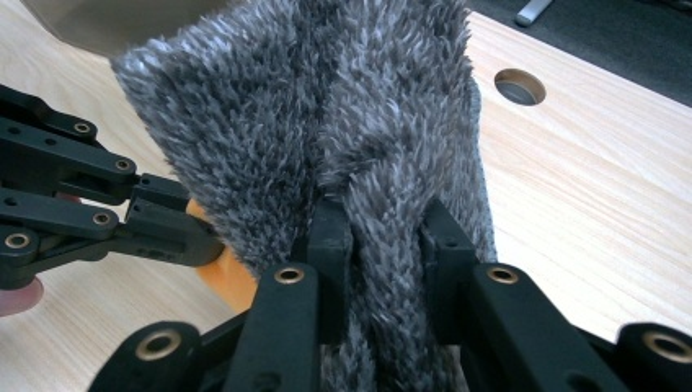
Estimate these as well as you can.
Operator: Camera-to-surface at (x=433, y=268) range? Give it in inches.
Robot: I'd say 3 in.
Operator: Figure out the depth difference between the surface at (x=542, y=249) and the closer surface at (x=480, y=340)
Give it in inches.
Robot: By about 7 in.
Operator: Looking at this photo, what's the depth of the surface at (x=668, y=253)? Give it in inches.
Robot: That's 10 in.
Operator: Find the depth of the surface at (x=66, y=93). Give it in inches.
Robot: Around 11 in.
